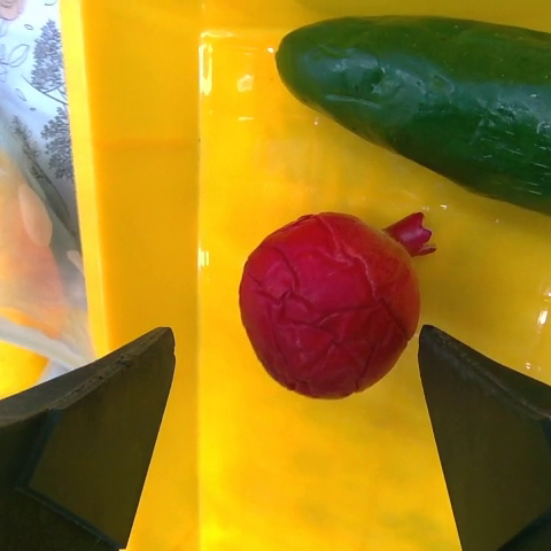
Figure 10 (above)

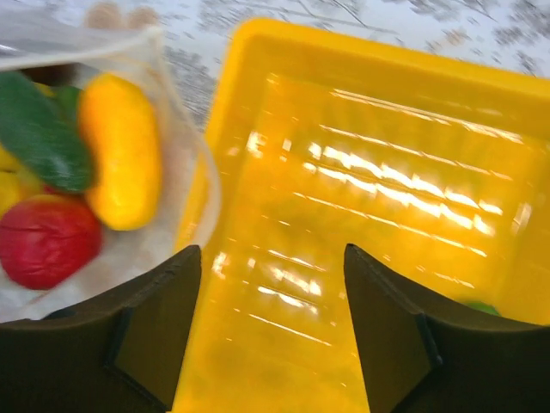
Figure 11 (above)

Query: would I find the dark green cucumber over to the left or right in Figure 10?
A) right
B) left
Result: A)
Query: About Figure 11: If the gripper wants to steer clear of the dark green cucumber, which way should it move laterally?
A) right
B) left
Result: A)
